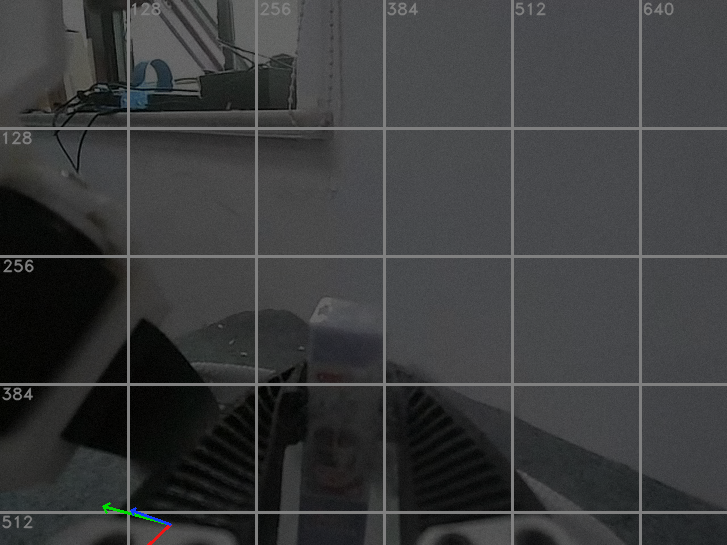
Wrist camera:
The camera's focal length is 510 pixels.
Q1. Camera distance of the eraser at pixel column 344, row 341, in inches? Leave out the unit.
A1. 4.6

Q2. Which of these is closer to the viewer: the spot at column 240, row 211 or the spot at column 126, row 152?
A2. spot at column 240, row 211

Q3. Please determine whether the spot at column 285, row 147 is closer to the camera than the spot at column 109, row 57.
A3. yes

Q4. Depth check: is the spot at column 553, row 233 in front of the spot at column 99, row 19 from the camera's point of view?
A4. yes

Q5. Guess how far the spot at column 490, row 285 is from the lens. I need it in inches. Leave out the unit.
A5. 19.4

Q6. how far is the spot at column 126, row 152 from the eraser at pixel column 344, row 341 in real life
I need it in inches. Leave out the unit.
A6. 37.1

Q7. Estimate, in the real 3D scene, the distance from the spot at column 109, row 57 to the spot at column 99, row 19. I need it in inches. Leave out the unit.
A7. 3.1

